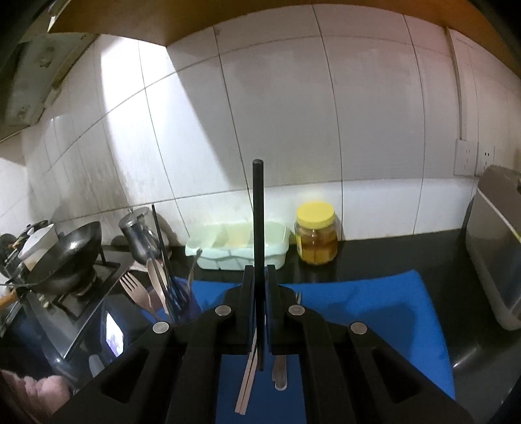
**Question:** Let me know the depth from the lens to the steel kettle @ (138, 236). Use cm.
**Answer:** Looks like 43.2 cm.

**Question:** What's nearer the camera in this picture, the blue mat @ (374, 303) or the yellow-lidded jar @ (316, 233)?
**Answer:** the blue mat

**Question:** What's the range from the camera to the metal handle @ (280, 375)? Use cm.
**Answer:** Its depth is about 21.4 cm.

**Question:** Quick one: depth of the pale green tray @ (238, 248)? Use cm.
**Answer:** About 39.1 cm.

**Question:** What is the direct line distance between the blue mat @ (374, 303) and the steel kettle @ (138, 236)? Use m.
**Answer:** Roughly 0.531 m.

